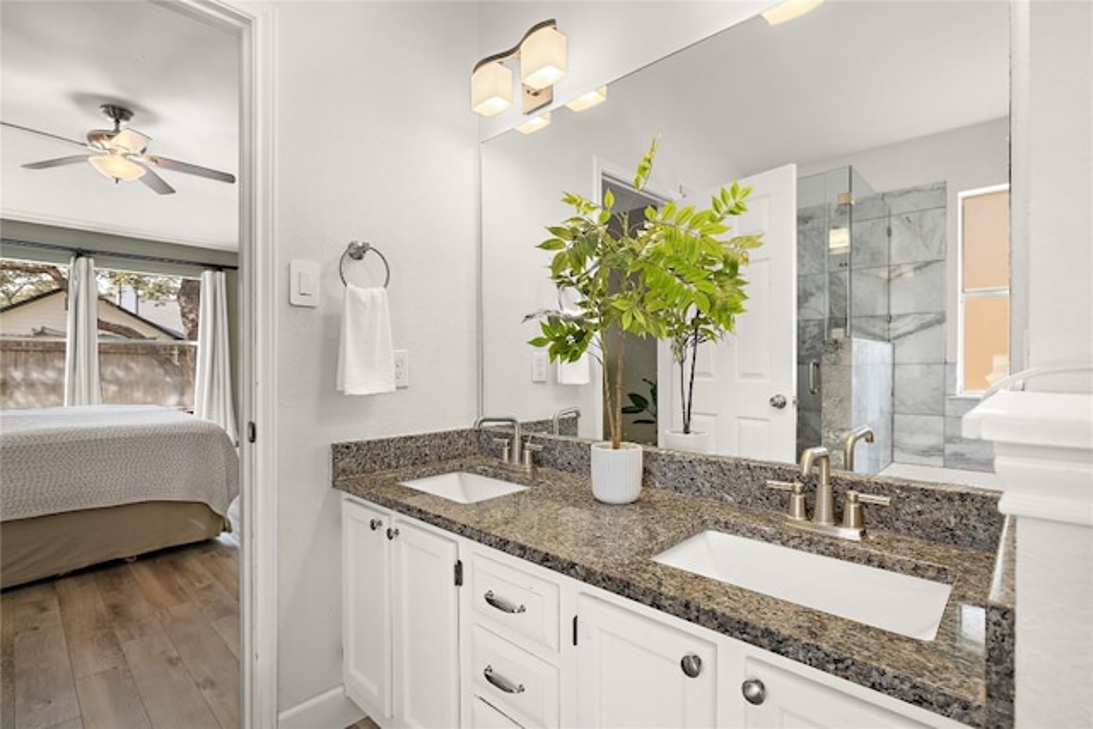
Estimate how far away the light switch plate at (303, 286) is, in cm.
163.7
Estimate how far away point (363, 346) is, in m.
1.688
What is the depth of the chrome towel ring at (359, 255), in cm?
173.7
